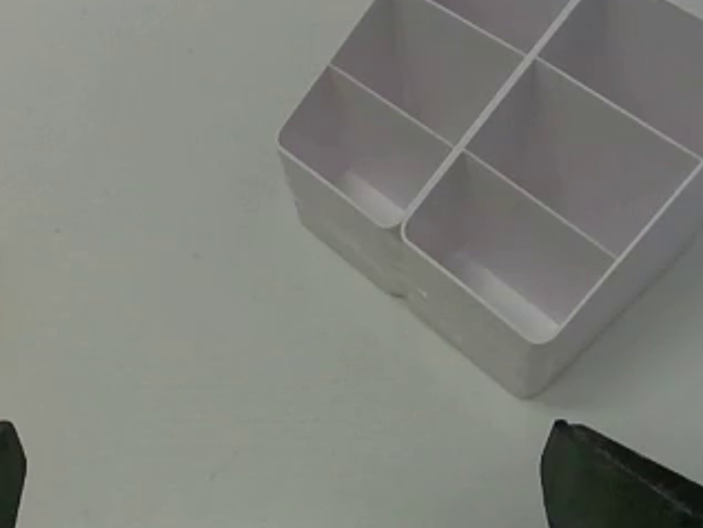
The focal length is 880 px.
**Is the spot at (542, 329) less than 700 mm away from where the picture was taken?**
Yep

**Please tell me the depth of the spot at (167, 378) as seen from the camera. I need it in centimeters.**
Somewhere near 48.5 cm.

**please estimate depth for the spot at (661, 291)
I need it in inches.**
I'd estimate 19.1 in.

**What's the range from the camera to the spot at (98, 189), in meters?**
Maybe 0.564 m.

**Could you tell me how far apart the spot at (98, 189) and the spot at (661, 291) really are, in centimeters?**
That's roughly 34.7 cm.

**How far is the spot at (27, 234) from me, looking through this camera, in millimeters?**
551 mm or so.

